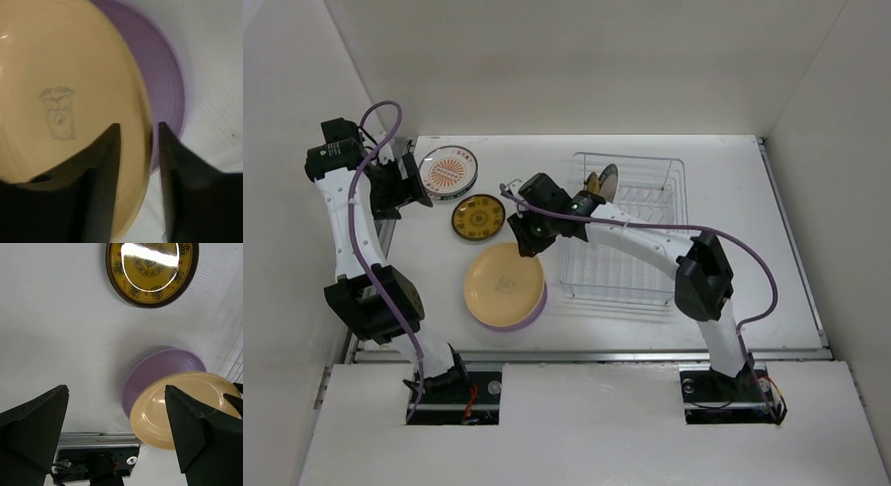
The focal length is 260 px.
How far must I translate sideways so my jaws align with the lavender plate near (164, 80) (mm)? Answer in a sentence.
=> The side-to-side move that centers the gripper on the lavender plate near (164, 80) is 20 mm to the right.
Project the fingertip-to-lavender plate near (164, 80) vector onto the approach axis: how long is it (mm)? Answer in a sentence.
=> Ignoring sideways offset, the lavender plate near (164, 80) is ahead of the fingertips along the approach axis by 90 mm.
